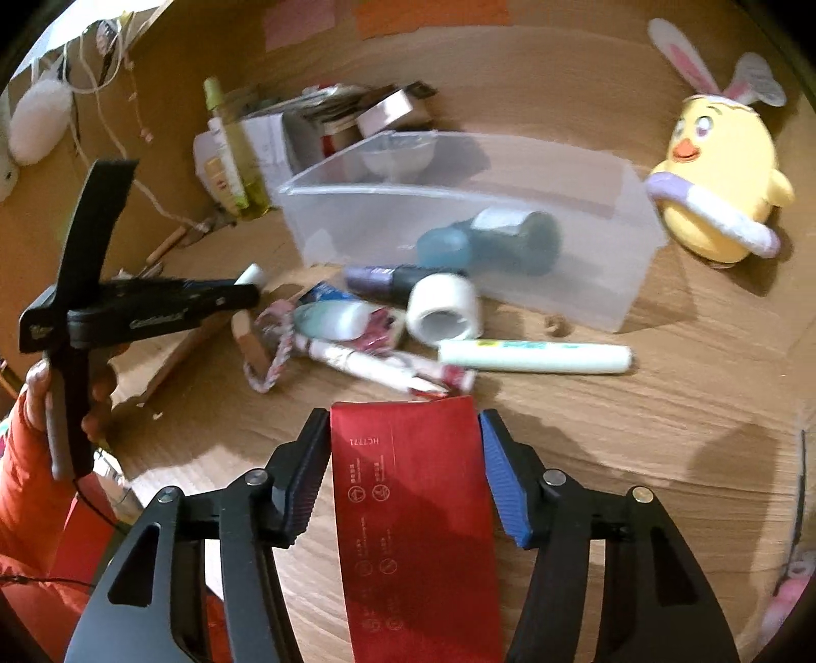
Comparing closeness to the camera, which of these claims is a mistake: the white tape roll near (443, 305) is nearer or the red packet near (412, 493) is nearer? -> the white tape roll is nearer
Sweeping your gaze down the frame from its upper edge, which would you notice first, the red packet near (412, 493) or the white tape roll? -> the white tape roll
